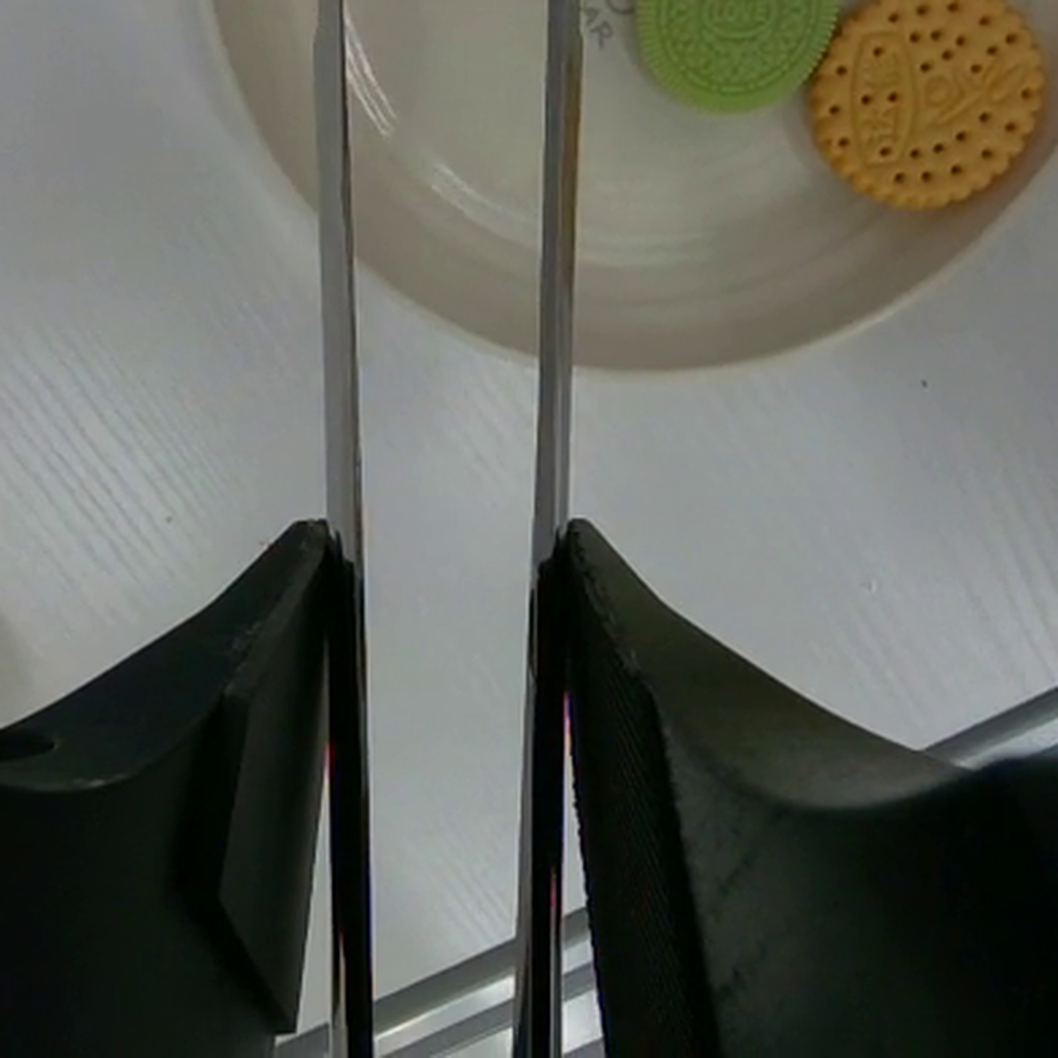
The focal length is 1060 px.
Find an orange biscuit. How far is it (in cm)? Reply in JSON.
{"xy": [927, 87], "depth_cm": 22.4}
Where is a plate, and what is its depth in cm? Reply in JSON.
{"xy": [724, 246], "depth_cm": 25.1}
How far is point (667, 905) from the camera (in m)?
0.073
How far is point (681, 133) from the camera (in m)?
0.243
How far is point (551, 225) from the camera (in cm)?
25.0
